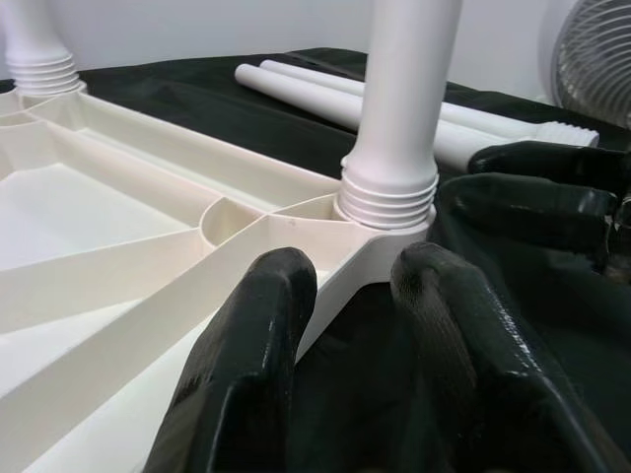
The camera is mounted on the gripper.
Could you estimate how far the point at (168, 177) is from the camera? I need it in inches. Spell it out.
nine inches
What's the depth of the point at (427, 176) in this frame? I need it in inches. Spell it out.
seven inches
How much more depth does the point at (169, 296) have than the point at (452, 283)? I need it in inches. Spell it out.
three inches
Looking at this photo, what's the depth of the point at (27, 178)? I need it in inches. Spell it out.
eleven inches
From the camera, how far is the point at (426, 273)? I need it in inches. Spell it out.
three inches
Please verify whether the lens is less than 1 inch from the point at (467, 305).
no
